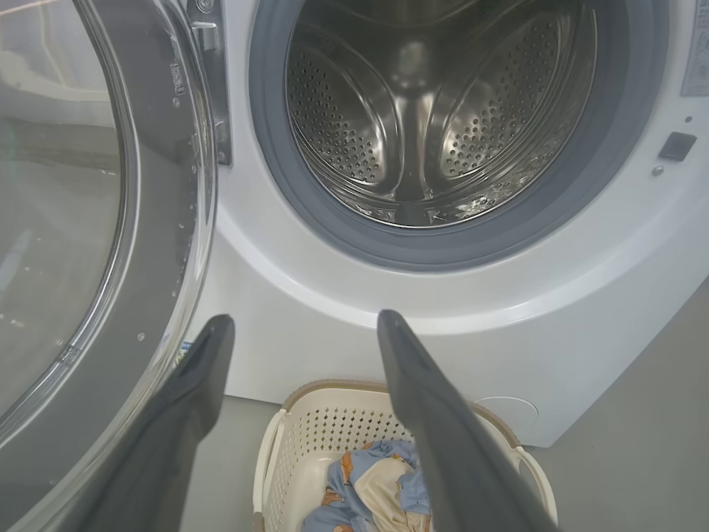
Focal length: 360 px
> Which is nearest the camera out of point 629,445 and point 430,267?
Point 430,267, by the look of it.
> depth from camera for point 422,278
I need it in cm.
It's about 40.2 centimetres away.
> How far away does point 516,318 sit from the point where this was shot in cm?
40.9 centimetres.
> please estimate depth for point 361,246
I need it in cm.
38.2 centimetres or so.
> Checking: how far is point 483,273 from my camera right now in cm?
The camera is 39.5 centimetres from point 483,273.
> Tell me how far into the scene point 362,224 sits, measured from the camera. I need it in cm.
Estimated at 38.1 centimetres.
